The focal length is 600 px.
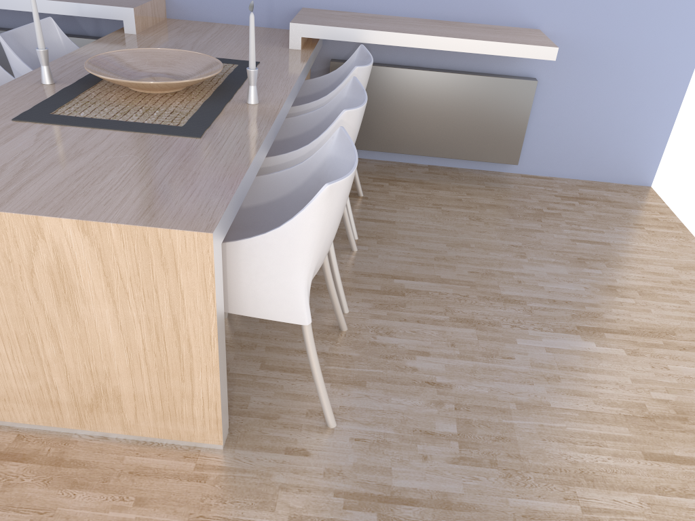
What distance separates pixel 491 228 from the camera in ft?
10.0

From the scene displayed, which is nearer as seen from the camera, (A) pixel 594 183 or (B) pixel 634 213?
(B) pixel 634 213

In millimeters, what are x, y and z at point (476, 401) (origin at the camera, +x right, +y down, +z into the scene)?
(427, 465, 1988)

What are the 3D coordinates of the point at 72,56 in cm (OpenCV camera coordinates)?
(-117, -86, 255)

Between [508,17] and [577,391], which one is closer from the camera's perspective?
[577,391]

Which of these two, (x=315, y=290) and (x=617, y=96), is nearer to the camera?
(x=315, y=290)

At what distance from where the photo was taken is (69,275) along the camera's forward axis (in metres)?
1.46

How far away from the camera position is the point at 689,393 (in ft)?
6.90

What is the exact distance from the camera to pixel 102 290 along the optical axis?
1473 millimetres

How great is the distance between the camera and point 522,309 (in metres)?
2.46

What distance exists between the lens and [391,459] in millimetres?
1757

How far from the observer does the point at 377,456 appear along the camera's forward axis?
1763mm

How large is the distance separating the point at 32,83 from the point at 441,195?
205cm

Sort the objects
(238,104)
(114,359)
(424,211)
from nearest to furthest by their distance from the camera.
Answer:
(114,359) < (238,104) < (424,211)

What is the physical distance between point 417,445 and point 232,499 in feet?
1.84

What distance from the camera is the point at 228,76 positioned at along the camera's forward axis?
2.46 meters

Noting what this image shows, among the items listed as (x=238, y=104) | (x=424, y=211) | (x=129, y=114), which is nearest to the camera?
(x=129, y=114)

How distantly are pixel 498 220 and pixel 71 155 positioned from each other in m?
2.14

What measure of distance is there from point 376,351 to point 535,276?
3.08 ft

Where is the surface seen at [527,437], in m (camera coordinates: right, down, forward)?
(0.56, 0.55, 1.87)

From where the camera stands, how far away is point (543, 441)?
1858mm

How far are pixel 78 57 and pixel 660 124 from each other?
3.10 meters

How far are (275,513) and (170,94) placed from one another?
149 cm
